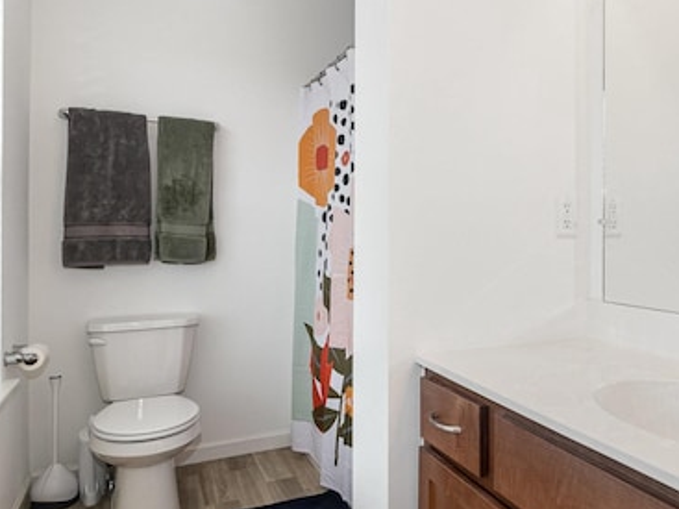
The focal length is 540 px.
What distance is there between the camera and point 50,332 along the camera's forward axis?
8.58ft

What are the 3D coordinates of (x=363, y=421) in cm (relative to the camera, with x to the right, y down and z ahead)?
(7, 43, 142)

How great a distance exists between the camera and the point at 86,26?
2618 mm

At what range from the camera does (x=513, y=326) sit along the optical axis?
53.2 inches

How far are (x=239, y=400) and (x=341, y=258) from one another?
1.07 m

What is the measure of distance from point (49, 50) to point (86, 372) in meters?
1.43

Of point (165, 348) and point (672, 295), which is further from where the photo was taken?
point (165, 348)

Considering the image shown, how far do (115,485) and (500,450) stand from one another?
1737 millimetres

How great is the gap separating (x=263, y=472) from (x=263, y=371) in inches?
19.5

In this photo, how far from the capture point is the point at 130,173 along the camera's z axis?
2.61 metres

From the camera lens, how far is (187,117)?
276 centimetres

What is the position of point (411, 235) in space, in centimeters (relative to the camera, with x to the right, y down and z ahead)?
(18, -4, 127)

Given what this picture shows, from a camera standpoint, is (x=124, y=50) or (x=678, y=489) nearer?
(x=678, y=489)

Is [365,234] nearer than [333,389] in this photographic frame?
Yes

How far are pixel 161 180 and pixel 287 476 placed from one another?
1.49 meters

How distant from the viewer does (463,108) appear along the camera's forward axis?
1.30 m

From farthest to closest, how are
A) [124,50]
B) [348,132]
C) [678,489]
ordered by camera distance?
[124,50] → [348,132] → [678,489]

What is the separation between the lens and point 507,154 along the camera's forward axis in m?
1.34

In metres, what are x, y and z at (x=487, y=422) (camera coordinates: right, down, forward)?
(0.29, 0.32, 1.01)

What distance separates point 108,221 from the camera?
8.46 feet

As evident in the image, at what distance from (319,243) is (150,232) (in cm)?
78

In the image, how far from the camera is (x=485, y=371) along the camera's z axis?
1121 mm

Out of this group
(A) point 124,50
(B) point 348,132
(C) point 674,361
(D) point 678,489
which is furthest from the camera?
(A) point 124,50
